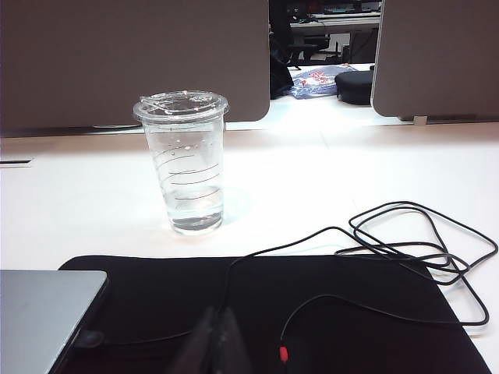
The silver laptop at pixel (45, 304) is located 25.3cm from the end effector's fingertips.
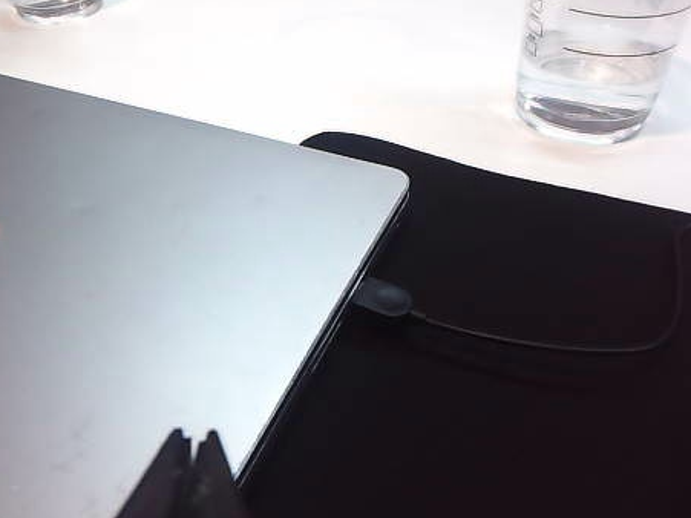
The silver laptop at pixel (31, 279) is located 17.8cm from the end effector's fingertips.
